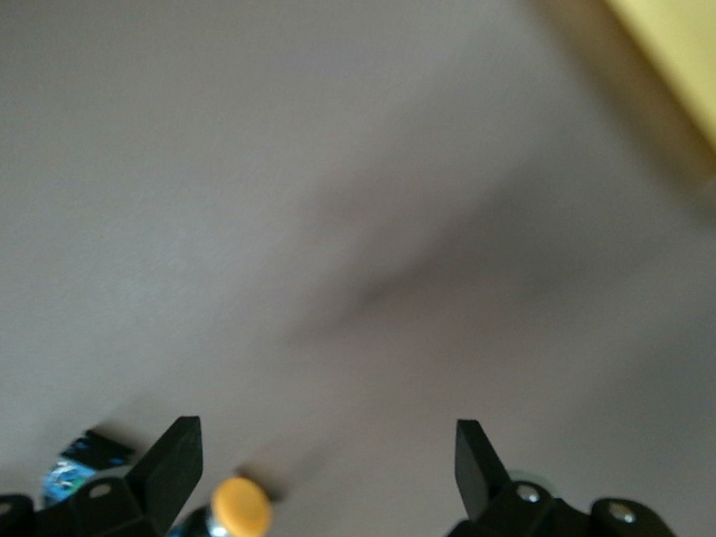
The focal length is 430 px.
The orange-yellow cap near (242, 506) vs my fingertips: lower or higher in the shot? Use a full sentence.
The orange-yellow cap near (242, 506) is lower in the shot.
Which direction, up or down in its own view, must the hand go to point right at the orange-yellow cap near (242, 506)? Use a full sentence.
Seen from the hand camera, aiming at the orange-yellow cap near (242, 506) calls for a shift down.
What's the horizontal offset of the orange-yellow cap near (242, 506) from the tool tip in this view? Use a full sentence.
Laterally, the orange-yellow cap near (242, 506) lies away from the gripper tips by 59 mm left.
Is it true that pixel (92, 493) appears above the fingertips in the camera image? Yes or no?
No.
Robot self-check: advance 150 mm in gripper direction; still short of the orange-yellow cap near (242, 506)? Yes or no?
no
